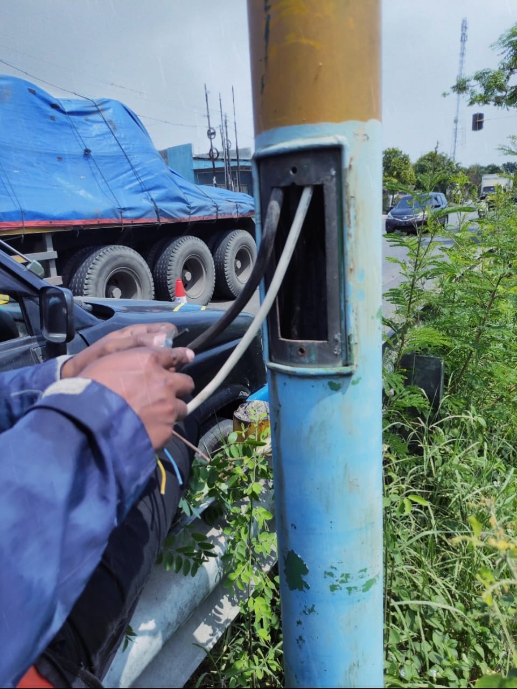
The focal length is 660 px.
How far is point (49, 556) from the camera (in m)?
1.356
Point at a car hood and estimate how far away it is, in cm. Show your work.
Position in the image: (158, 314)
Endpoints: (76, 304), (249, 326)
Span in the image = √((249 − 76)² + (326 − 304)²) = 174 px
Physical span ≈ 101.0 cm
Depth = focal length × physical span / span in the image = 660 × 101.0 / 174 = 383.1 cm
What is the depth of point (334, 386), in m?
1.718
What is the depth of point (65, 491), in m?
1.375
